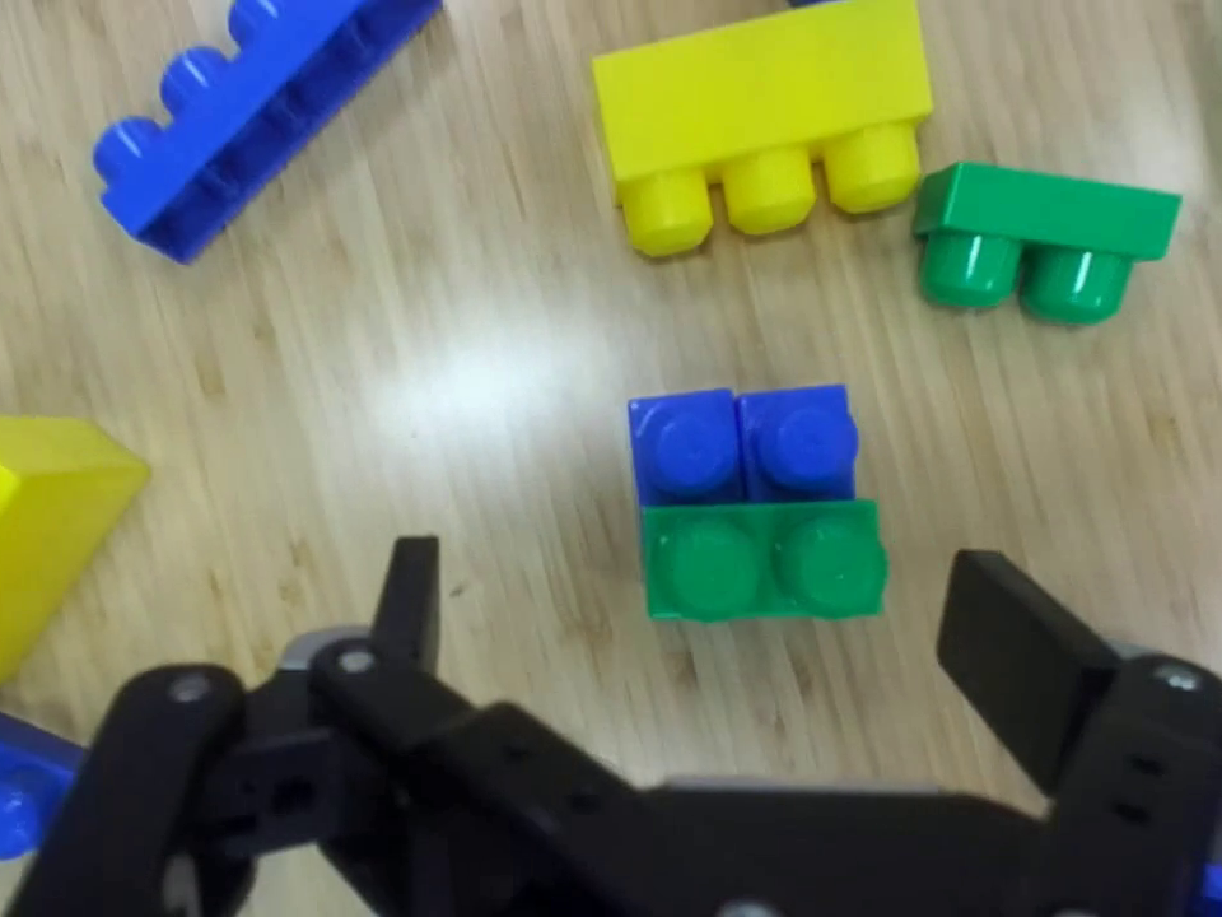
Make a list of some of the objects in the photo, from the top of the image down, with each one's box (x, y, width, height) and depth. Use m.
1. yellow toy brick: [593, 0, 340, 256], 0.279 m
2. blue toy brick: [94, 0, 346, 264], 0.290 m
3. green toy brick: [914, 163, 267, 162], 0.272 m
4. blue toy brick: [737, 385, 122, 118], 0.250 m
5. blue toy brick: [629, 388, 114, 119], 0.258 m
6. green toy brick: [643, 501, 244, 121], 0.239 m

